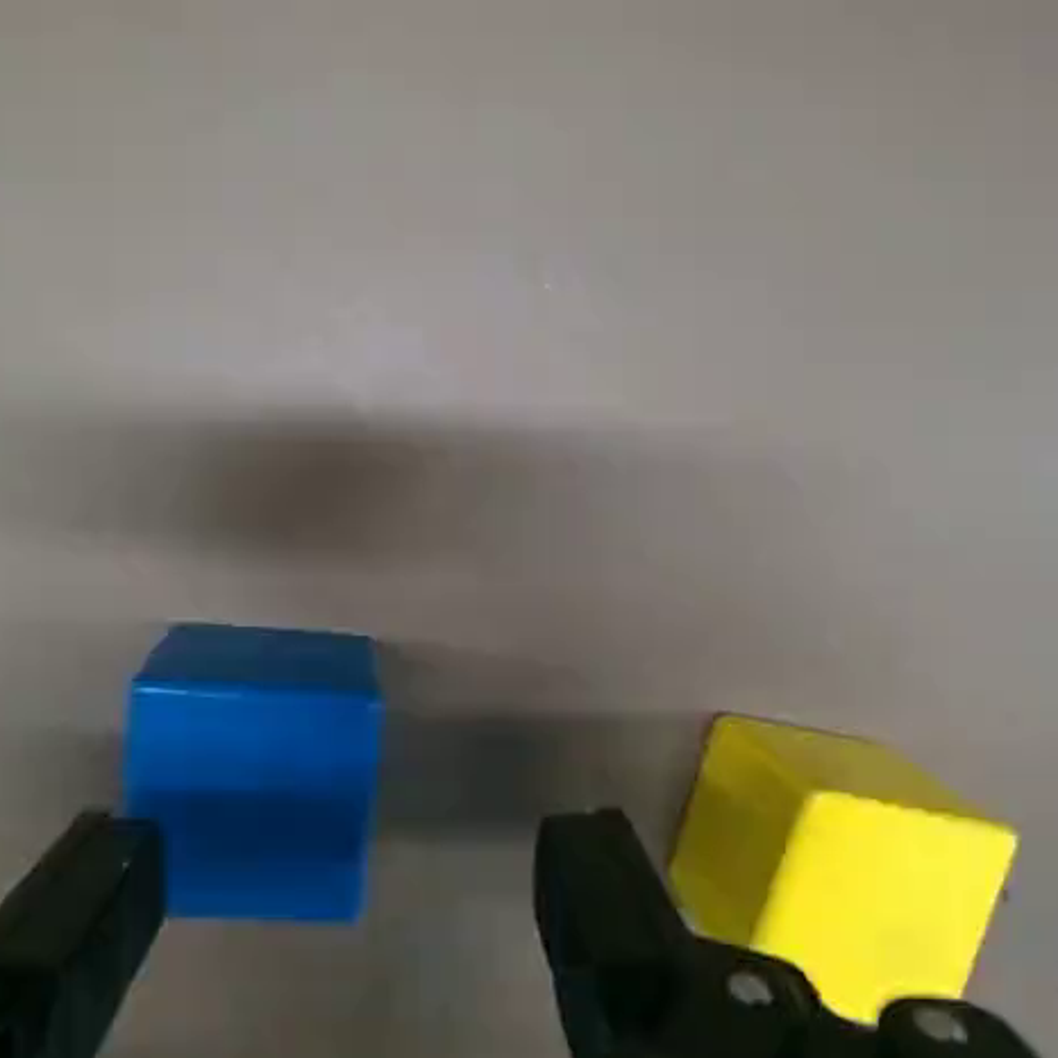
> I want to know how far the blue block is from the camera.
17.0 centimeters.
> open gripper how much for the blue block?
4.9 centimeters.
